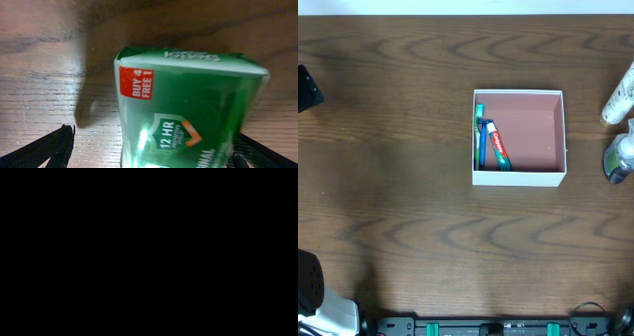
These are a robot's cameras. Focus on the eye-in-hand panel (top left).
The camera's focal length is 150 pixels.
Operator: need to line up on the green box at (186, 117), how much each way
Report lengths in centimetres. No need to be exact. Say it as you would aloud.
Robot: Right by two centimetres / up by four centimetres.
